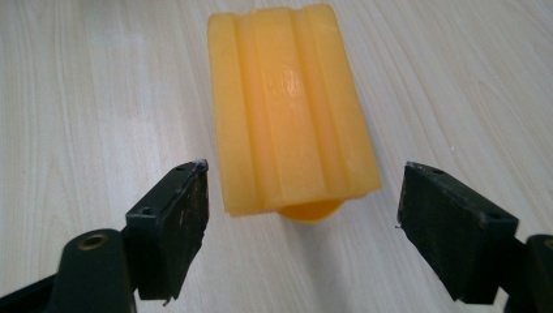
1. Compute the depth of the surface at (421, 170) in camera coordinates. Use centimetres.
Its depth is about 8.8 centimetres.
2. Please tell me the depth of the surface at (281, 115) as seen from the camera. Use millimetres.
Maybe 136 millimetres.
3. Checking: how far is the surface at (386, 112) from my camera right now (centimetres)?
Depth: 23.4 centimetres.
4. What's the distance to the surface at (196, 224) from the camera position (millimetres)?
About 88 millimetres.
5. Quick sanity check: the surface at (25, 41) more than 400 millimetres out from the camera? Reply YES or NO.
NO
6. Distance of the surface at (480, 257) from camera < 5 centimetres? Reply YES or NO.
NO
